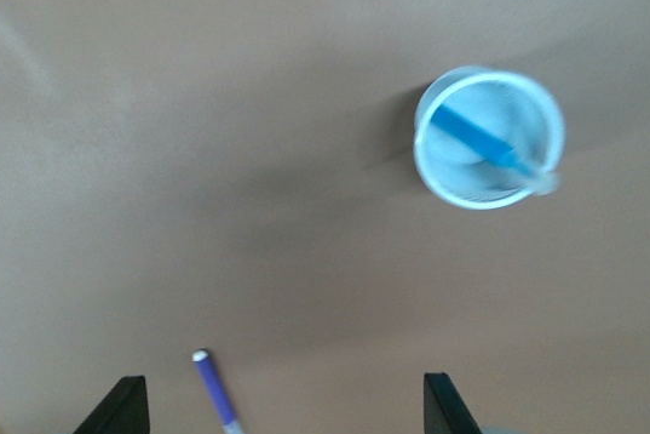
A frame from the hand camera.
Please say if the blue marker located at x=206, y=366 is on the left or right of the tool.
Answer:
left
How far is the blue marker located at x=206, y=366 from me, looking through this camera? No need to be exact.
Answer:
about 52 centimetres
